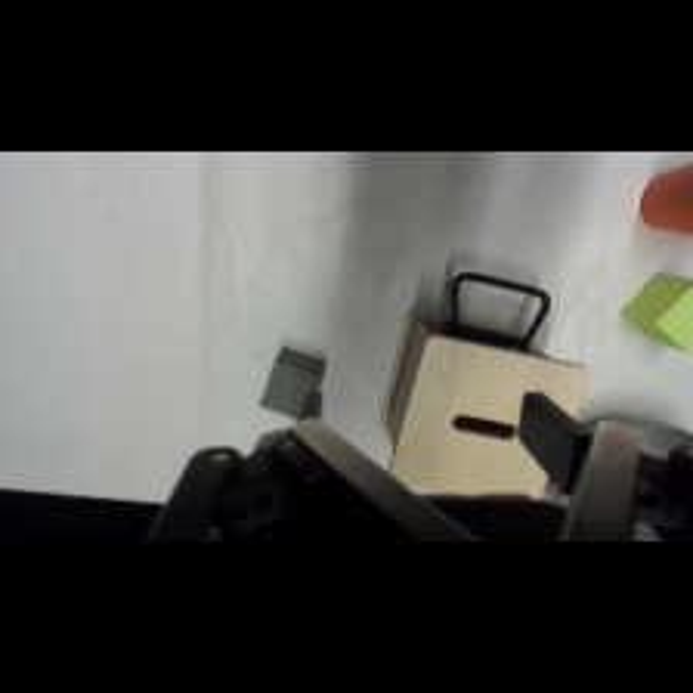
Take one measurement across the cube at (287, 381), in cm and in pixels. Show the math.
Physical size ≈ 5.6 cm
Edge pixels: (269, 375), (319, 392)
Size in pixels = √((319 - 269)² + (392 - 375)²) = 53 px
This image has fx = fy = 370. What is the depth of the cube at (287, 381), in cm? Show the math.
Distance = focal length × physical size / size in pixels = 370 × 5.6 / 53 = 39.1 cm
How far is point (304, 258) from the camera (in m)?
0.419
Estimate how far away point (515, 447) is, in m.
0.366
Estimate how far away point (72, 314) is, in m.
0.438
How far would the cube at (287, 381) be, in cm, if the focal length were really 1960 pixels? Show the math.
Distance = focal length × physical size / size in pixels = 1960 × 5.6 / 53 = 207.1 cm
